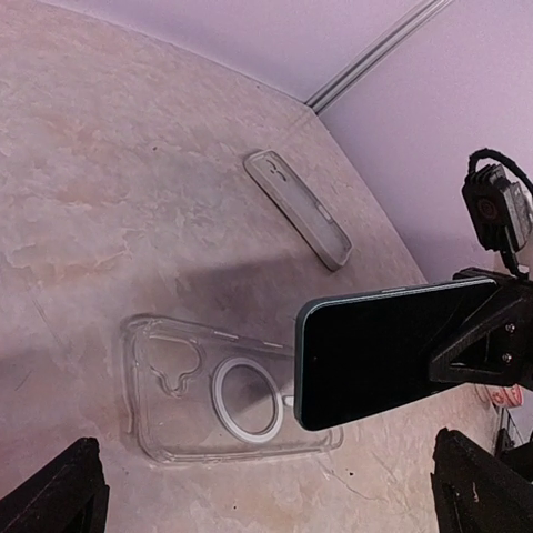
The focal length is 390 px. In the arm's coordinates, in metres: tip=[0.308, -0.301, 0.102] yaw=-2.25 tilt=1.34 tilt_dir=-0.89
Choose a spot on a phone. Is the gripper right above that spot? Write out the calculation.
Phone: at (364, 347)
Going straight down, the gripper lands at: (123, 501)
Error right in the image ~ 0.077 m
Error up in the image ~ 0.076 m
Image right, in the arm's axes = (cos(yaw), sin(yaw)) = (cos(-2.25), sin(-2.25)) = (-0.628, -0.778)
Image up, in the arm's axes = (-sin(yaw), cos(yaw)) = (0.778, -0.628)
Move = error right * image right + error up * image up = 0.077 * (-0.628, -0.778) + 0.076 * (0.778, -0.628) = (0.011, -0.108) m
Goal = tip + move = (0.308, -0.301) + (0.011, -0.108) = (0.319, -0.409) m
Distance to move = sqrt(0.011**2 + (-0.108)**2) = 0.109 m
Lined up (within 0.02 m)? 0.109 >= 0.02, so no
